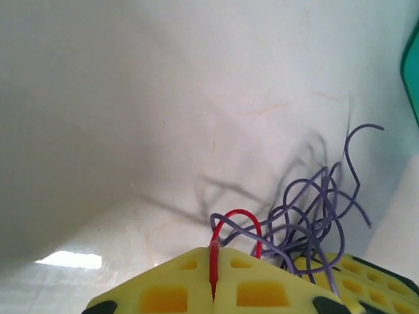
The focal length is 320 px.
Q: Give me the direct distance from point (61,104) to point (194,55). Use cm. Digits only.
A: 4.2
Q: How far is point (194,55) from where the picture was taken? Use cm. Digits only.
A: 9.7
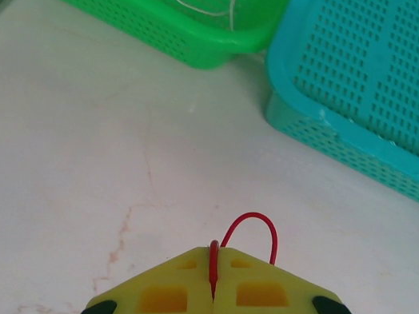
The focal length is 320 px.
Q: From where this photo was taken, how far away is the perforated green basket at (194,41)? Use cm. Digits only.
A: 21.2
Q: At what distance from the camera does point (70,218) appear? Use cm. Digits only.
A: 24.8
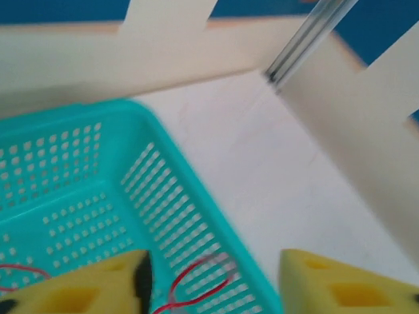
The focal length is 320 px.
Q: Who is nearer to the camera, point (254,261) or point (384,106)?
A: point (254,261)
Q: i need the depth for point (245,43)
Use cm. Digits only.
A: 52.3
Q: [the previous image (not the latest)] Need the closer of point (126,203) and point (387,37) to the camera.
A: point (126,203)
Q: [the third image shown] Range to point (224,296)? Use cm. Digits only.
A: 29.5
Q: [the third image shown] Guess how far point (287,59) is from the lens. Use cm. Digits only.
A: 63.9
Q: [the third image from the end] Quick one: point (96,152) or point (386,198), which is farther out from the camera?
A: point (386,198)
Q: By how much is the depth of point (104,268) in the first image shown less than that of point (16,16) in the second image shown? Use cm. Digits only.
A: 18.2
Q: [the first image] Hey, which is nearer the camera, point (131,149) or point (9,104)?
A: point (9,104)
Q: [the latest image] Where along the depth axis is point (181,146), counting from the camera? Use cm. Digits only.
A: 44.3
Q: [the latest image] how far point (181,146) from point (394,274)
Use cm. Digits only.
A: 39.0
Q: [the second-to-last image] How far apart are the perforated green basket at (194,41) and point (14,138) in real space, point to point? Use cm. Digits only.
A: 16.9
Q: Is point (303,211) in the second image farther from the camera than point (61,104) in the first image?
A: Yes
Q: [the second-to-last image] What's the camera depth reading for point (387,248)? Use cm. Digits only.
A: 29.5
